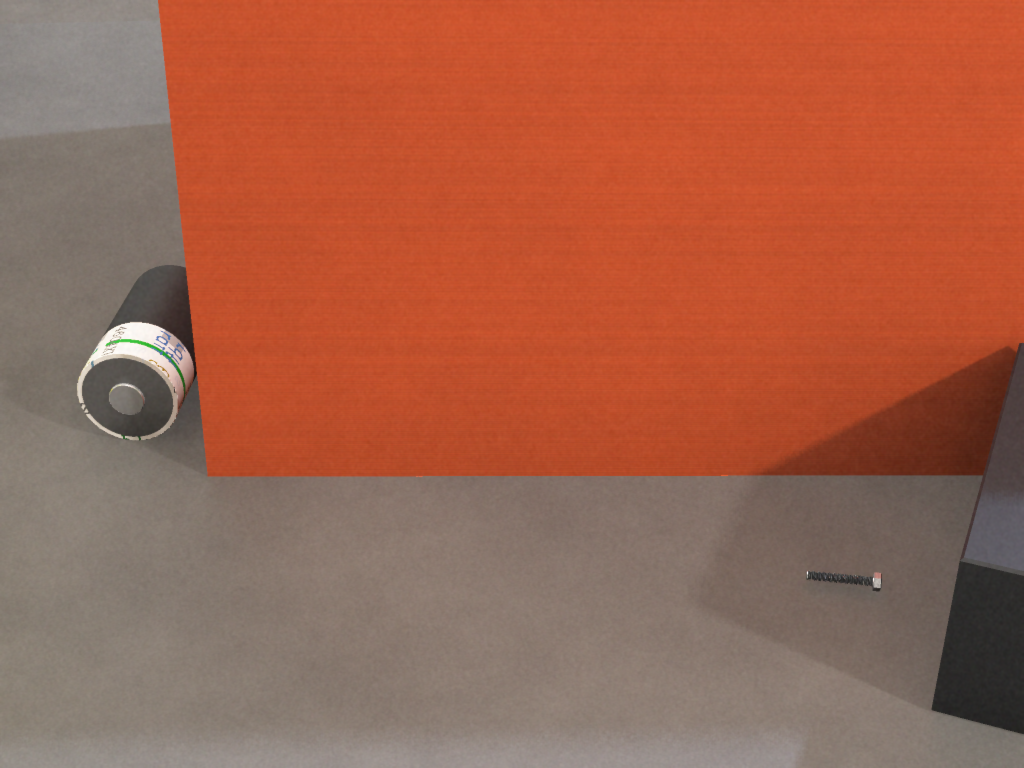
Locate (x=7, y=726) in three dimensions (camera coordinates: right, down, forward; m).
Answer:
(-0.130, 0.088, 0.426)

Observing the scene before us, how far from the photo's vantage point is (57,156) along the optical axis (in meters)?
0.731

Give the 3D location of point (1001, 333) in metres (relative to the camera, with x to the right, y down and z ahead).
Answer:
(0.148, -0.015, 0.500)

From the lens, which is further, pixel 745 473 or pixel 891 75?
pixel 745 473

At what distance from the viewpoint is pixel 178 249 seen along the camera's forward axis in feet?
2.150

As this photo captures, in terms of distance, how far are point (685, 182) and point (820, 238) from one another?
44 millimetres

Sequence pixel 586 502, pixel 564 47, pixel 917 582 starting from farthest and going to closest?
1. pixel 586 502
2. pixel 917 582
3. pixel 564 47

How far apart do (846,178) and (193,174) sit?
185mm

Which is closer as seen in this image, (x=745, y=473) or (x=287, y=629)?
(x=287, y=629)

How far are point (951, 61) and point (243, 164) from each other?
198mm

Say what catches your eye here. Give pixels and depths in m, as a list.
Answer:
- bolt (847, 579): 0.476 m

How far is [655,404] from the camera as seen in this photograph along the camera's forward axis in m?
0.511

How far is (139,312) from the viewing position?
1.787ft

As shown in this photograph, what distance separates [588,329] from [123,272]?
0.738 feet

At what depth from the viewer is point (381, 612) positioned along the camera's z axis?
0.466 metres

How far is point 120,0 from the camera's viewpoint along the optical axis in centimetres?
359.0

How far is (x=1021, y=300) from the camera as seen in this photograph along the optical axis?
1.621 feet

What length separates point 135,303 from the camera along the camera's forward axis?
1.809 ft
